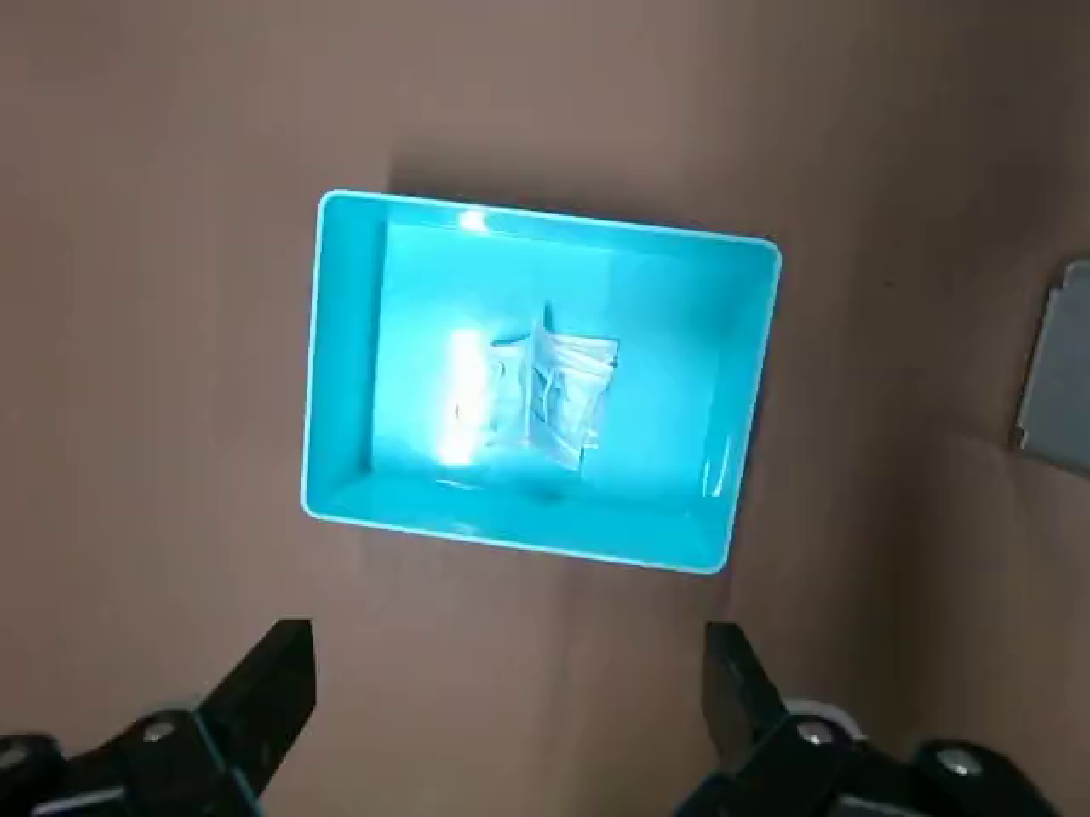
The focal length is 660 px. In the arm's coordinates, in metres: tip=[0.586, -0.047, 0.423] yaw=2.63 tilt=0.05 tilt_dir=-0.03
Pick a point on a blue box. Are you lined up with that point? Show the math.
Blue box: pixel (734, 409)
Spot straight below the gripper: (569, 403)
Error right in the image: about 0.127 m
Error up in the image: about 0.004 m
Image right, in the arm's axes = (cos(yaw), sin(yaw)) = (cos(2.63), sin(2.63)) = (-0.872, 0.490)
Image up, in the arm's axes = (-sin(yaw), cos(yaw)) = (-0.490, -0.872)
Move = error right * image right + error up * image up = 0.127 * (-0.872, 0.490) + 0.004 * (-0.490, -0.872) = (-0.113, 0.059) m
Target = tip + move = (0.586, -0.047) + (-0.113, 0.059) = (0.473, 0.012) m
Length of the move = sqrt((-0.113)^2 + 0.059^2) = 0.127 m
Lined up (within 0.02 m)? 0.127 >= 0.02, so no
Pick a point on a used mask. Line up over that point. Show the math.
Used mask: pixel (552, 394)
Spot straight below the gripper: (569, 403)
Error right in the image: about -0.014 m
Error up in the image: about 0.009 m
Image right, in the arm's axes = (cos(yaw), sin(yaw)) = (cos(2.63), sin(2.63)) = (-0.872, 0.490)
Image up, in the arm's axes = (-sin(yaw), cos(yaw)) = (-0.490, -0.872)
Move = error right * image right + error up * image up = -0.014 * (-0.872, 0.490) + 0.009 * (-0.490, -0.872) = (0.008, -0.015) m
Target = tip + move = (0.586, -0.047) + (0.008, -0.015) = (0.594, -0.062) m
Length of the move = sqrt(0.008^2 + (-0.015)^2) = 0.017 m
Lined up to begin with (within 0.02 m)? 0.017 < 0.02, so yes
